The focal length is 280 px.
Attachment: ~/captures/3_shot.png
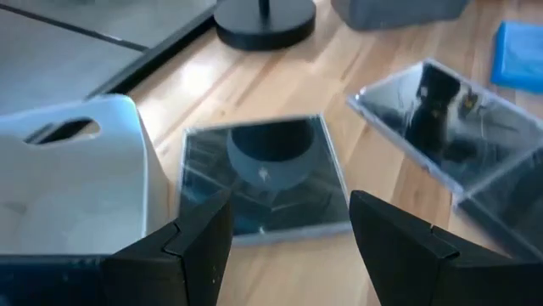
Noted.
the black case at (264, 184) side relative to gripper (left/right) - left
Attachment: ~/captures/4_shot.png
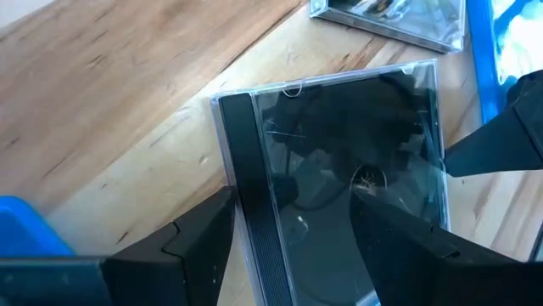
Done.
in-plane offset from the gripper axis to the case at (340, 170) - right: 24 mm / up: 0 mm
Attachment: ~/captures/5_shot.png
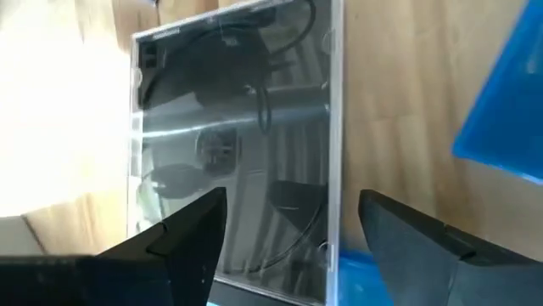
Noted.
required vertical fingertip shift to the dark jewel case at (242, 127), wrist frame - up: 19 mm
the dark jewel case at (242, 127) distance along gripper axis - 48 mm
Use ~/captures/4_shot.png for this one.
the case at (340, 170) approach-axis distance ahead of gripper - 33 mm
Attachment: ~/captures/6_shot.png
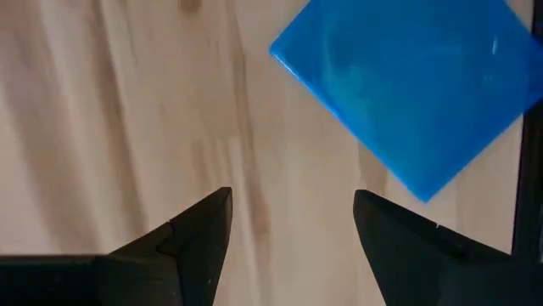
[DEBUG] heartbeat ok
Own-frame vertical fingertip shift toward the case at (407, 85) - up
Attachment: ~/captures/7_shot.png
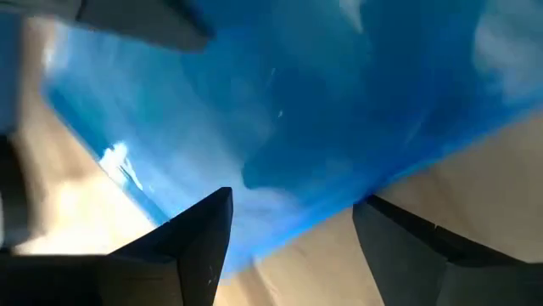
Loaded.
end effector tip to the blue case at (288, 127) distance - 31 mm
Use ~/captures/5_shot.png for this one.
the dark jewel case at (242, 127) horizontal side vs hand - left
